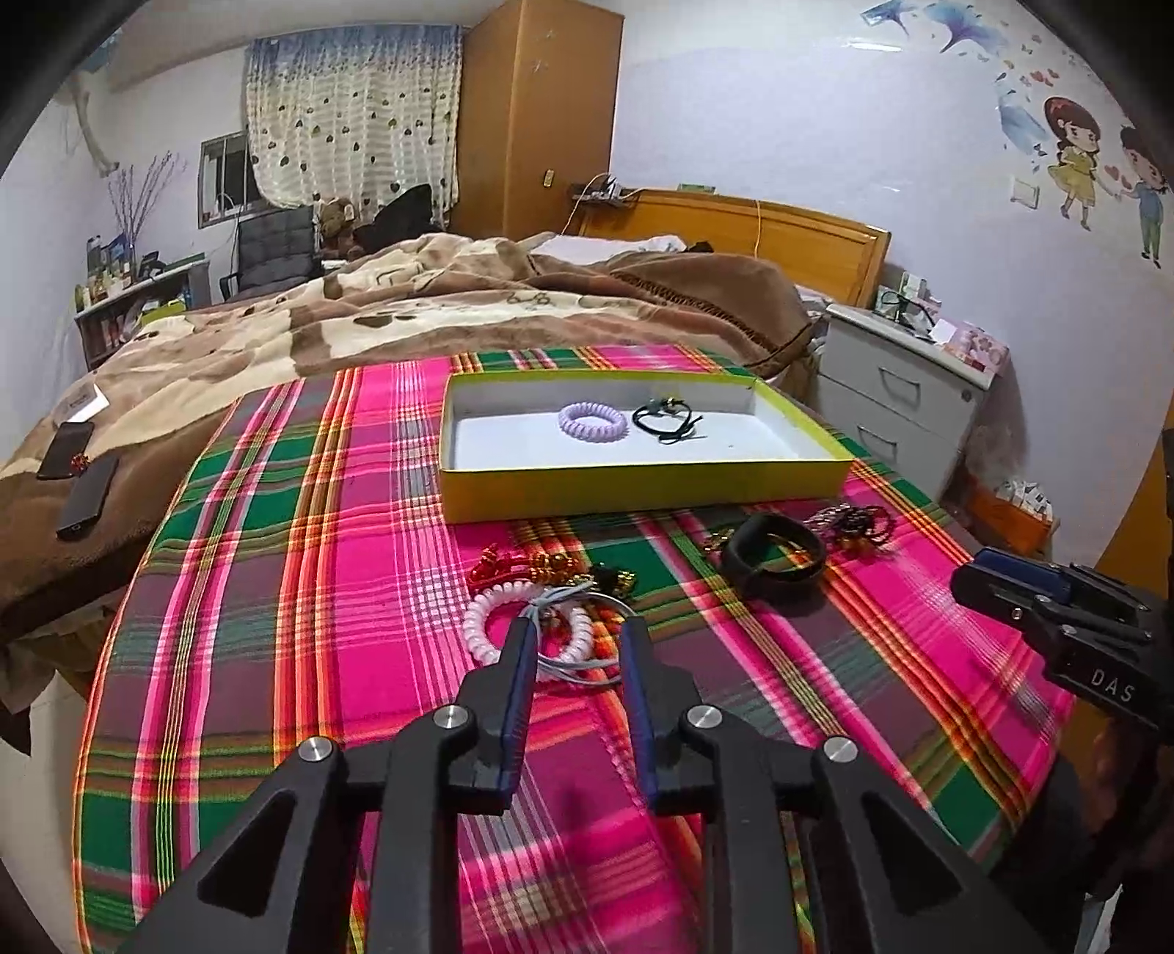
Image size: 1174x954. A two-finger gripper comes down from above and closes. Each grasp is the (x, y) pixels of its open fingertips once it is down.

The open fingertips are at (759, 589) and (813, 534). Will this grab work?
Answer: No

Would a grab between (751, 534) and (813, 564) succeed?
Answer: No

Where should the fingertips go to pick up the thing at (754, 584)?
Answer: [[723, 528], [828, 600]]

